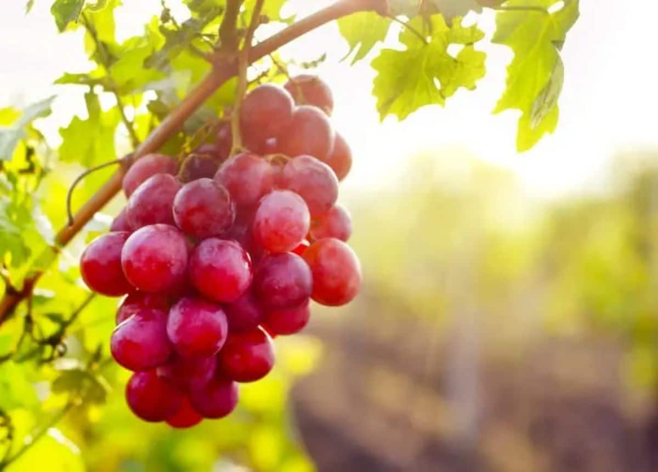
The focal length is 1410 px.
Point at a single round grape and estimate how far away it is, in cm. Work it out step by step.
Location: (333, 271)
Edge pixels: (325, 238), (341, 304)
Size in the image = sqrt((341 - 325)^2 + (304 - 238)^2) = 68 px
Actual size ≈ 2.5 cm
Distance from the camera = focal length * actual size / size in the image = 1410 * 2.5 / 68 = 51.8 cm
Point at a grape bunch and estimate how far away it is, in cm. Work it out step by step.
Location: (225, 254)
Edge pixels: (132, 412), (325, 85)
Size in the image = sqrt((325 - 132)^2 + (412 - 85)^2) = 380 px
Actual size ≈ 13.6 cm
Distance from the camera = focal length * actual size / size in the image = 1410 * 13.6 / 380 = 50.5 cm
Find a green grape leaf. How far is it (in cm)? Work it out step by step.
Location: (427, 67)
Edge pixels: (377, 98), (482, 33)
Size in the image = sqrt((482 - 377)^2 + (98 - 33)^2) = 123 px
Actual size ≈ 4.9 cm
Distance from the camera = focal length * actual size / size in the image = 1410 * 4.9 / 123 = 56.2 cm
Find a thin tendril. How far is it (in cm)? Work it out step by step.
Location: (84, 174)
Edge pixels: (66, 203), (131, 154)
Size in the image = sqrt((131 - 66)^2 + (203 - 154)^2) = 81 px
Actual size ≈ 3.2 cm
Distance from the camera = focal length * actual size / size in the image = 1410 * 3.2 / 81 = 55.7 cm
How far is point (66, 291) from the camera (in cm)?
65.1
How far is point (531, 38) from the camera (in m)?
0.559
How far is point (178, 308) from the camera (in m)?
0.489
